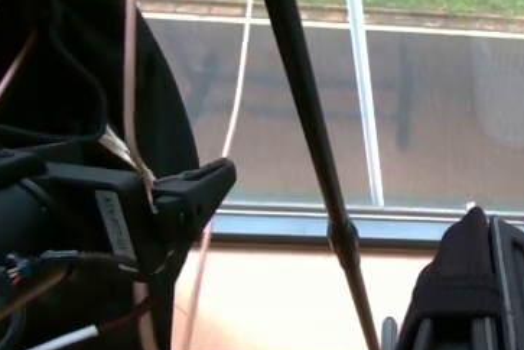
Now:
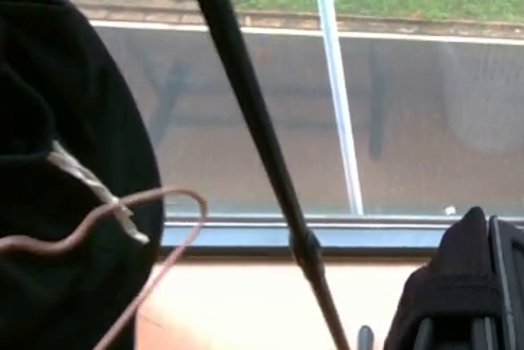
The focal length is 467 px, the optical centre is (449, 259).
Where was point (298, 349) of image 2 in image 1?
[324, 338]
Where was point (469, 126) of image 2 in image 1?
[500, 120]
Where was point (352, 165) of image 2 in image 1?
[381, 157]
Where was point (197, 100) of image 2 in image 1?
[231, 90]
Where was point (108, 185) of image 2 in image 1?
[151, 169]
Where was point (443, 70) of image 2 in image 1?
[475, 64]
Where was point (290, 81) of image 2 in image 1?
[323, 72]
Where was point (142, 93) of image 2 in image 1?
[179, 82]
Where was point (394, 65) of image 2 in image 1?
[427, 57]
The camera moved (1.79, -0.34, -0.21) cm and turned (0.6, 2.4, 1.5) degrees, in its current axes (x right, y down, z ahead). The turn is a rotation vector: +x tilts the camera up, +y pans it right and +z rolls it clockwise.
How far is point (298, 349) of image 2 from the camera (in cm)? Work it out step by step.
In image 1: (324, 338)
Lens distortion: small
With the camera's turn undone = (324, 338) rotated by (-0.6, -2.4, -1.5) degrees = (305, 348)
Shift in x = 305 - 298 = 7 px, too small to triangulate
Estimated depth: about 126.5 cm
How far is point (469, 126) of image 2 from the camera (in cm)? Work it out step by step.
In image 1: (500, 120)
Lens distortion: small
With the camera's turn undone = (500, 120) rotated by (-0.6, -2.4, -1.5) degrees = (477, 125)
Shift in x = 477 - 469 = 8 px, too small to triangulate
Estimated depth: about 109.5 cm
